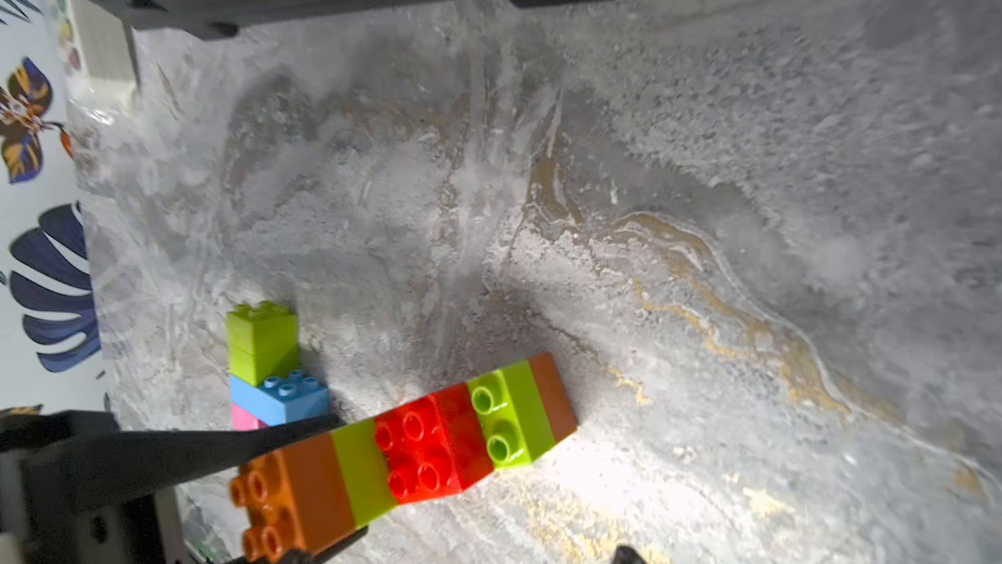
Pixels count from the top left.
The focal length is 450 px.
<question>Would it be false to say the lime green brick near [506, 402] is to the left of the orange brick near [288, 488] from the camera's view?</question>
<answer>Yes.</answer>
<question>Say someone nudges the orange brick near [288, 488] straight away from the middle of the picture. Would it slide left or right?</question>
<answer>Left.</answer>
